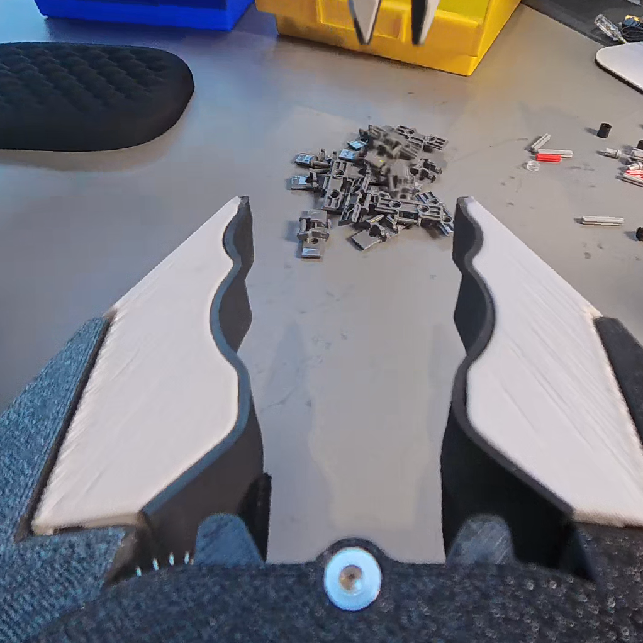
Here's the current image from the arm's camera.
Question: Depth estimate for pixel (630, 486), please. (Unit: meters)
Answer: Its depth is about 0.065 meters.

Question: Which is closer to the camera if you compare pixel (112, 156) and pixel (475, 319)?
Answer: I'd say pixel (475, 319).

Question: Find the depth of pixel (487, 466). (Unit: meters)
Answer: That's 0.071 meters.

